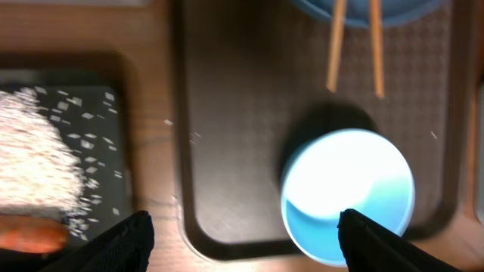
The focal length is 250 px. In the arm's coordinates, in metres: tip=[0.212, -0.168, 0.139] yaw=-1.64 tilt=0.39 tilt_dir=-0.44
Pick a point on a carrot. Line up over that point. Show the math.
Carrot: at (31, 234)
Spot straight below the gripper: (220, 156)
Offset right in the image ≈ -0.164 m
Offset up in the image ≈ -0.064 m
Image right, in the arm's axes = (cos(yaw), sin(yaw)) = (cos(-1.64), sin(-1.64)) = (-0.069, -0.998)
Image up, in the arm's axes = (-sin(yaw), cos(yaw)) = (0.998, -0.069)
Move = offset right * image right + offset up * image up = -0.164 * (-0.069, -0.998) + (-0.064) * (0.998, -0.069) = (-0.053, 0.168) m
New position = tip + move = (0.212, -0.168) + (-0.053, 0.168) = (0.159, 0.000) m
Length of the move = sqrt((-0.053)^2 + 0.168^2) = 0.176 m
Already lined up (within 0.02 m)? 0.176 >= 0.02, so no
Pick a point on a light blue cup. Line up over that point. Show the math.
Light blue cup: at (346, 171)
Spot straight below the gripper: (220, 156)
Offset right in the image ≈ 0.129 m
Offset up in the image ≈ -0.016 m
Image right, in the arm's axes = (cos(yaw), sin(yaw)) = (cos(-1.64), sin(-1.64)) = (-0.069, -0.998)
Image up, in the arm's axes = (-sin(yaw), cos(yaw)) = (0.998, -0.069)
Move = offset right * image right + offset up * image up = 0.129 * (-0.069, -0.998) + (-0.016) * (0.998, -0.069) = (-0.025, -0.128) m
New position = tip + move = (0.212, -0.168) + (-0.025, -0.128) = (0.187, -0.296) m
Length of the move = sqrt((-0.025)^2 + (-0.128)^2) = 0.130 m
Already lined up (within 0.02 m)? 0.130 >= 0.02, so no
